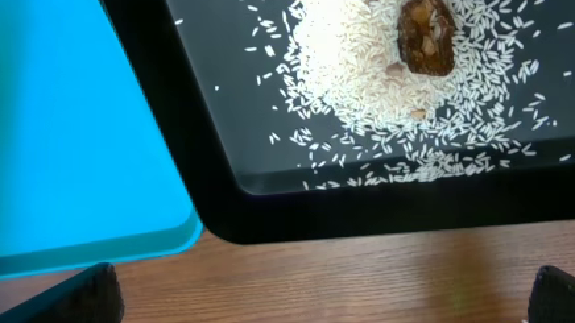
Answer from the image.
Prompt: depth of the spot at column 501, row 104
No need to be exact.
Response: 234 mm

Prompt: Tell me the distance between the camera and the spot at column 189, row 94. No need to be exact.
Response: 276 mm

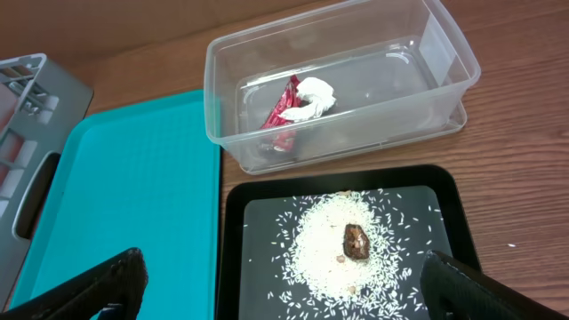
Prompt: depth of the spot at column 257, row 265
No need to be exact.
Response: 359 mm

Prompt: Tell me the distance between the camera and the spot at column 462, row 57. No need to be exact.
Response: 324 mm

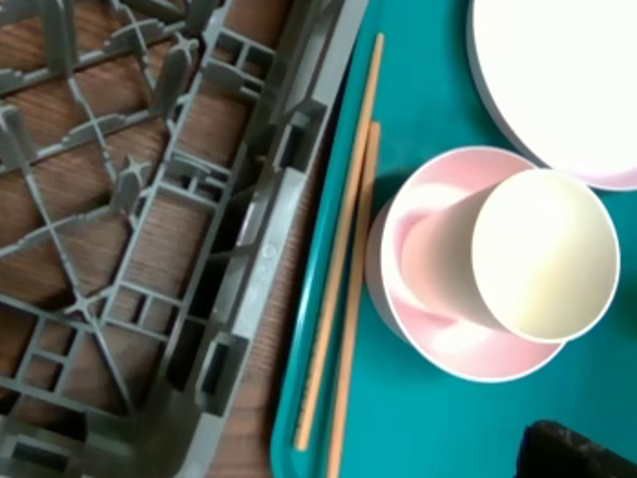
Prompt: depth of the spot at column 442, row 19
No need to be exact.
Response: 375 mm

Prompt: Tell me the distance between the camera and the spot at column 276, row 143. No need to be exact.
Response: 251 mm

